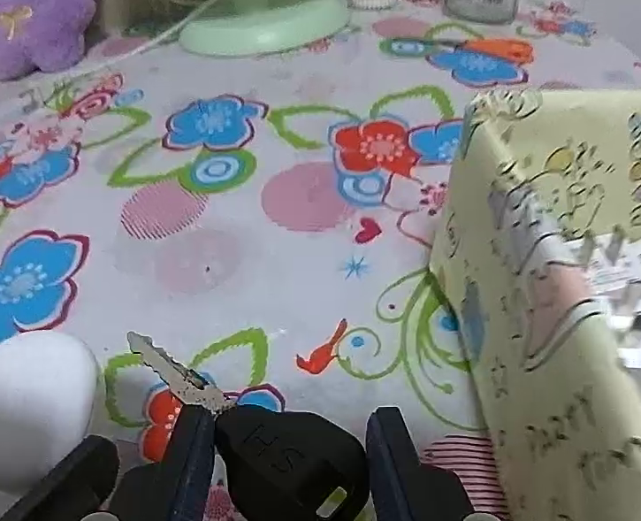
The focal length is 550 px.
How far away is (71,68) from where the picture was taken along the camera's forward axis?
50.5cm

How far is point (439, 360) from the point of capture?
8.61 inches

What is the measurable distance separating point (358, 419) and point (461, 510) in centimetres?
12.1

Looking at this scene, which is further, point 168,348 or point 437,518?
point 168,348

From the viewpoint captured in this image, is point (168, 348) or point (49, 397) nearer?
point (49, 397)

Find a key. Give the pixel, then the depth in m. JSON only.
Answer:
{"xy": [290, 468], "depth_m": 0.111}

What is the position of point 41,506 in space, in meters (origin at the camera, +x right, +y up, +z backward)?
(-0.062, -0.055, -0.101)

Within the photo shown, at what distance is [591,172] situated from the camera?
196 millimetres

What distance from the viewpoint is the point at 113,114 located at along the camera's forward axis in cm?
40.9

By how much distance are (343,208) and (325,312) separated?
0.073m

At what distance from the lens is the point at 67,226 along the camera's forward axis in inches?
12.07

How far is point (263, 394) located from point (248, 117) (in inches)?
8.97

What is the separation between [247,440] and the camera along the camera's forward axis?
0.377 ft

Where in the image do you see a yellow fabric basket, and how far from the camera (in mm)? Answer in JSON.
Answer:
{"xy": [551, 415], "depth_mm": 123}

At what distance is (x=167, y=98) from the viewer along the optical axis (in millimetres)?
415

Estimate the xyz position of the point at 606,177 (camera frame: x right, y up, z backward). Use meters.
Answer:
(0.115, 0.034, -0.197)

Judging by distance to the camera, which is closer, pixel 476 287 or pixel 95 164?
pixel 476 287

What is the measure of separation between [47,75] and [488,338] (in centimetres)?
52.8

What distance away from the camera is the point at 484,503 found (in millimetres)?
173
